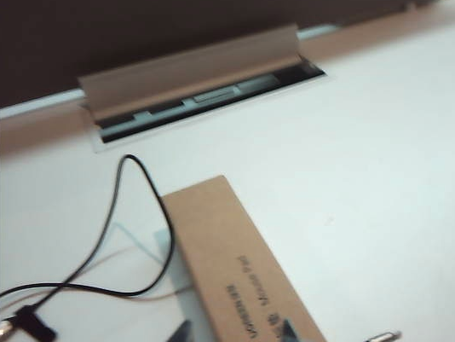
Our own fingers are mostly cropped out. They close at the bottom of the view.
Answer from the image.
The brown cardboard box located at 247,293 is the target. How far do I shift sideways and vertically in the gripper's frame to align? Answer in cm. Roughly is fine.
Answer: left 1 cm; down 14 cm
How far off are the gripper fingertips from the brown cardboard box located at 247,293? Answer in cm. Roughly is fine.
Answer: approximately 21 cm
